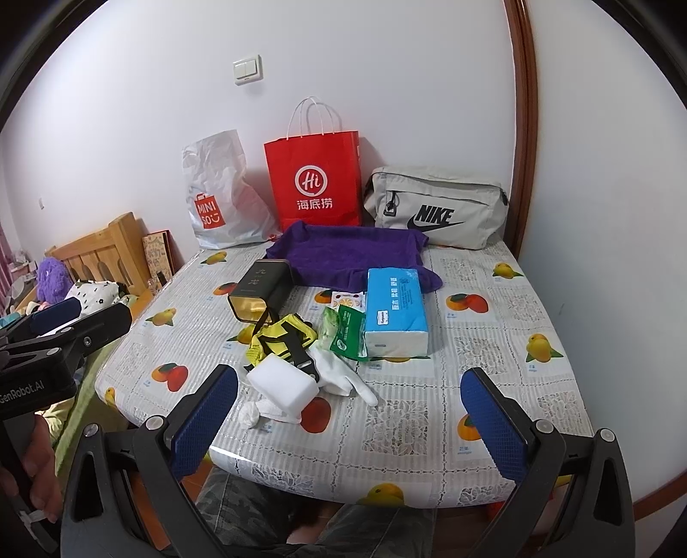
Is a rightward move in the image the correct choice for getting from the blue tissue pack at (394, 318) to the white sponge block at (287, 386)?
No.
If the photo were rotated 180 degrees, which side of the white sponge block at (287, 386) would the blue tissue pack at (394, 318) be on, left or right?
Left.
